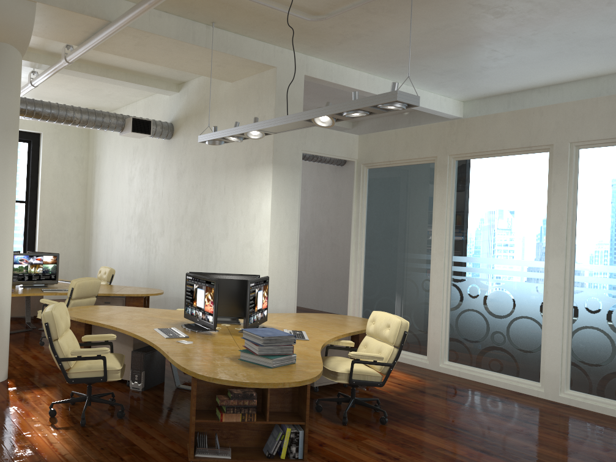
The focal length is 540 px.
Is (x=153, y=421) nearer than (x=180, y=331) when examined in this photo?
Yes

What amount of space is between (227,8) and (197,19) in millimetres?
518

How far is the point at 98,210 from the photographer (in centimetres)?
1208

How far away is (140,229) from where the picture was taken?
10.5m

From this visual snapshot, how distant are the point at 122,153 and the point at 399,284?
21.3ft

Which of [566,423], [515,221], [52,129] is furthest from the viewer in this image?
[52,129]

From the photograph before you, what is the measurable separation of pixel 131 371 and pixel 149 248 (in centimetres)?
485

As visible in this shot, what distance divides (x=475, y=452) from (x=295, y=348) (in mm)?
1686

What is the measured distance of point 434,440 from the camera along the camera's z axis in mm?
5109

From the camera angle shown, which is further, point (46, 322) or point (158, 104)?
point (158, 104)

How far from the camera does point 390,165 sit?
863cm

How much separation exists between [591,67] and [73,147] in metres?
10.3

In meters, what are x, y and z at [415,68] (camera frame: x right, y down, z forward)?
(1.63, -2.52, 8.94)

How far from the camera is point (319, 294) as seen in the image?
13.5 meters

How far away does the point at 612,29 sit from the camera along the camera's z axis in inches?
294

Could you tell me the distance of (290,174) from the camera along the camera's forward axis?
798 centimetres

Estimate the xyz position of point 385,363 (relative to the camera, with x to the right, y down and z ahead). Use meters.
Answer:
(0.70, 1.25, 5.34)

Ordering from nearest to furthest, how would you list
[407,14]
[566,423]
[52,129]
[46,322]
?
1. [46,322]
2. [566,423]
3. [407,14]
4. [52,129]

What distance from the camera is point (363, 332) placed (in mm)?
6297

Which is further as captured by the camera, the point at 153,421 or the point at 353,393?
the point at 353,393

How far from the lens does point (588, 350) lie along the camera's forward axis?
6722 mm

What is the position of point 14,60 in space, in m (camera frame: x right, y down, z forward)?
(-3.19, -1.88, 5.47)

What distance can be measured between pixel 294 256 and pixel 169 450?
13.8 ft
